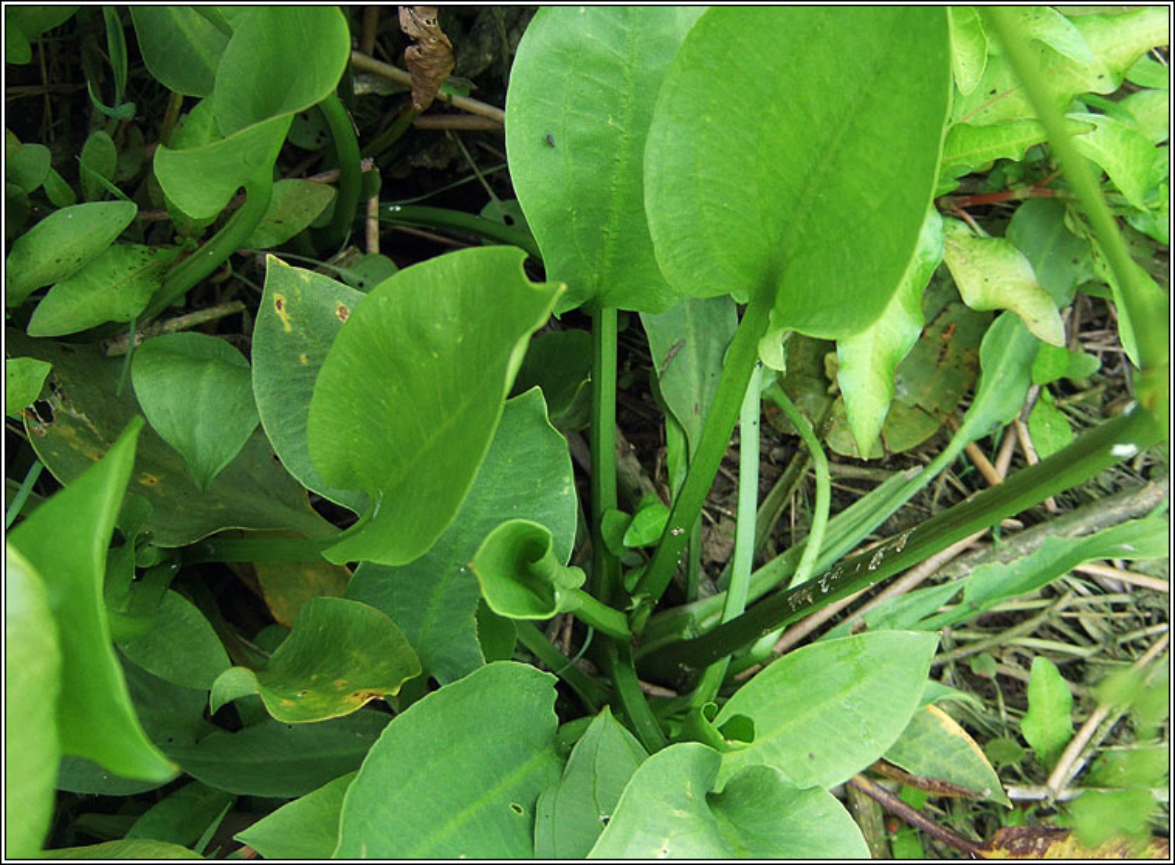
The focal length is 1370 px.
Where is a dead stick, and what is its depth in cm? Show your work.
Pixel: (912, 816)
Edges: (850, 778), (974, 853)
Size in pixels = √((974 − 850)² + (853 − 778)²) = 145 px
Real size ≈ 6.5 cm
Depth = focal length × real size ÷ size in pixels = 1370 × 6.5 ÷ 145 = 61.4 cm
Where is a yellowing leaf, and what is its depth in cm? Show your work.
Pixel: (1000, 281)
Edges: (946, 233), (1064, 337)
Size in pixels = √((1064 − 946)² + (337 − 233)²) = 157 px
Real size ≈ 6.8 cm
Depth = focal length × real size ÷ size in pixels = 1370 × 6.8 ÷ 157 = 59.3 cm
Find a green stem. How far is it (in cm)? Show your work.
Pixel: (740, 527)
Edges: (709, 701), (761, 366)
Size in pixels = √((761 − 709)² + (701 − 366)²) = 339 px
Real size ≈ 14.1 cm
Depth = focal length × real size ÷ size in pixels = 1370 × 14.1 ÷ 339 = 57.0 cm
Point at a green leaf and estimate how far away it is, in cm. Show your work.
Pixel: (84, 613)
Edges: (75, 479), (109, 768)
Size in pixels = √((109 − 75)² + (768 − 479)²) = 291 px
Real size ≈ 7.9 cm
Depth = focal length × real size ÷ size in pixels = 1370 × 7.9 ÷ 291 = 37.2 cm
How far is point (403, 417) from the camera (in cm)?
44.3
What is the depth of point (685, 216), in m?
0.468
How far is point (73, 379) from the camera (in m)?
0.530
